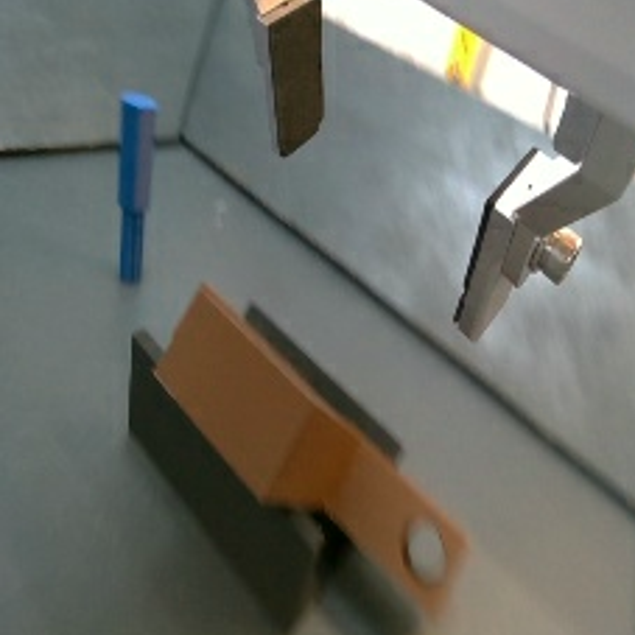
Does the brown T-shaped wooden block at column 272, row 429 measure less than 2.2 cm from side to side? no
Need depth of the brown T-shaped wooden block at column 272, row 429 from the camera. Estimated at 15.0 cm.
